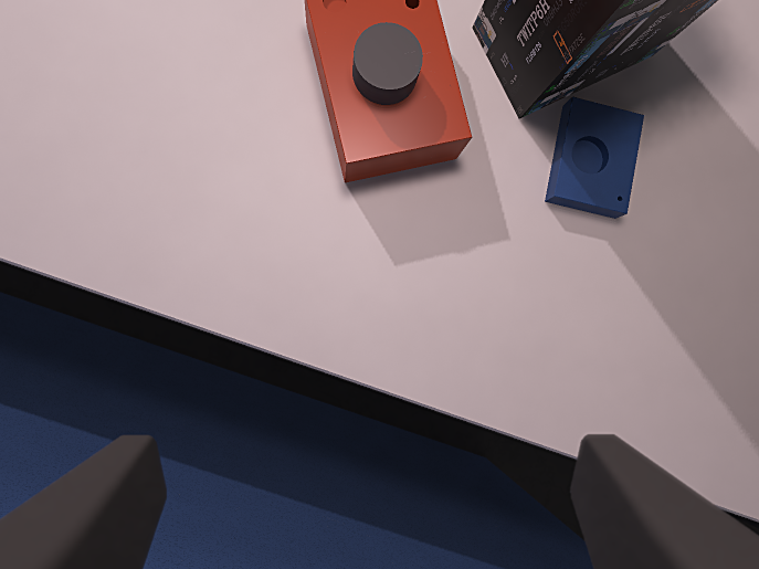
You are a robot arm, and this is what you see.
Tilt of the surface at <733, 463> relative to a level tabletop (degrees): 0
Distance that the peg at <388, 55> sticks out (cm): 2.5
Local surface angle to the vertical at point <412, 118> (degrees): 90
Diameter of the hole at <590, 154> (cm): 3.0
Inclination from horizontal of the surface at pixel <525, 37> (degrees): 90
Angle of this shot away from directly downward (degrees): 7
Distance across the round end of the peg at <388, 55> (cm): 4.5
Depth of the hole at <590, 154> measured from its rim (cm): 1.0
